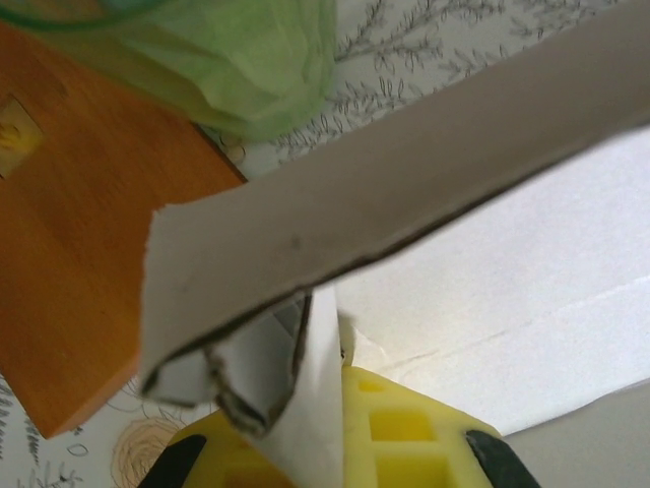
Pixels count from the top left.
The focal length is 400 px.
What distance along the pointing axis separates the jaws from the green tumbler at column 245, row 66? Tell me briefly.

Approximately 0.04 m.

In gripper coordinates, how is the orange wooden block at column 93, row 158 offset from the fingertips? Reply in plain English.

Estimate: 0.09 m to the left, 0.04 m up and 0.08 m forward.

Does the green tumbler at column 245, row 66 lie left or right of the jaws? Answer in a sentence.

I'd say left.

